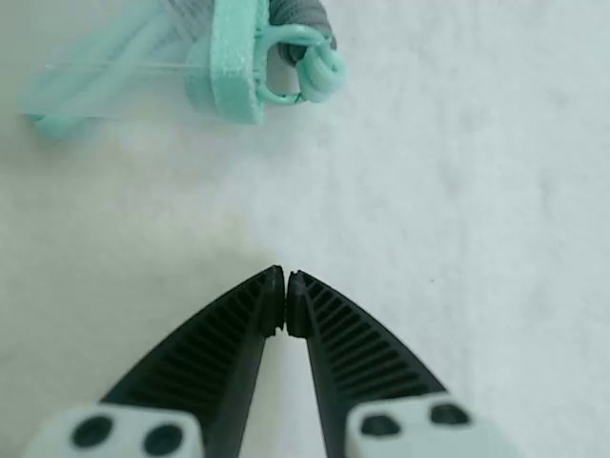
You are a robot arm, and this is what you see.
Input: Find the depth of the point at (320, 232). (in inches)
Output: 6.1in
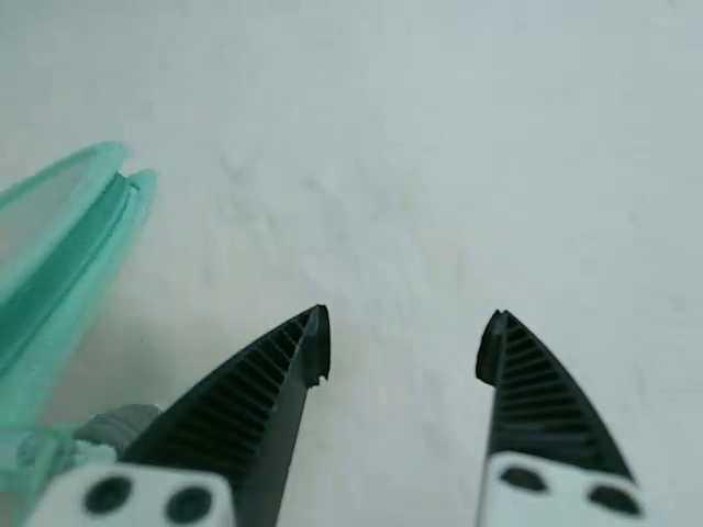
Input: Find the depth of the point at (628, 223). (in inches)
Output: 9.2in
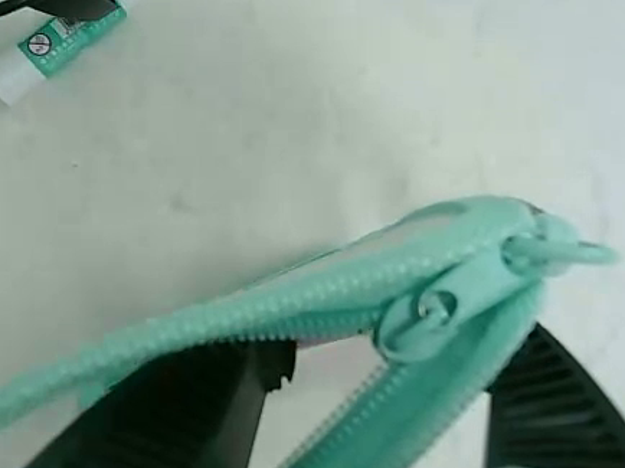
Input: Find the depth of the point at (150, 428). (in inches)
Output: 3.6in
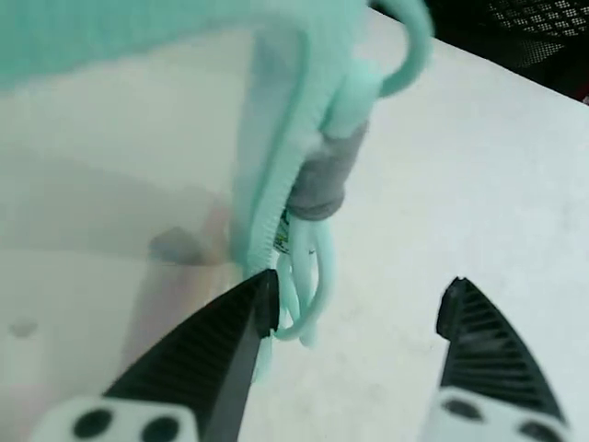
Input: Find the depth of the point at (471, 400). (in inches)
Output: 3.5in
